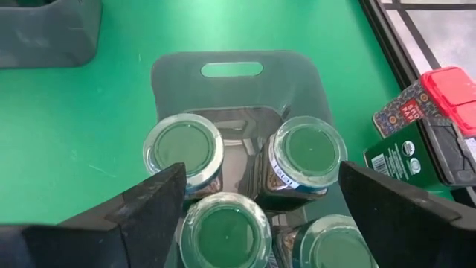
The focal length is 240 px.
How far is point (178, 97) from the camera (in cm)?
23.1
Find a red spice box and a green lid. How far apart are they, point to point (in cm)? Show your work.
Red spice box: at (440, 95), depth ≈ 21.2 cm
Green lid: at (184, 144), depth ≈ 13.4 cm
Offset in the image plane ≈ 21.5 cm
Depth offset = 21.2 - 13.4 = 7.8 cm
Total distance = √(offset in the image plane² + depth offset²) = √(21.5² + 7.8²) = 22.9 cm
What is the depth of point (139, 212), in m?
0.063
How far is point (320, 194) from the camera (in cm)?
15.4
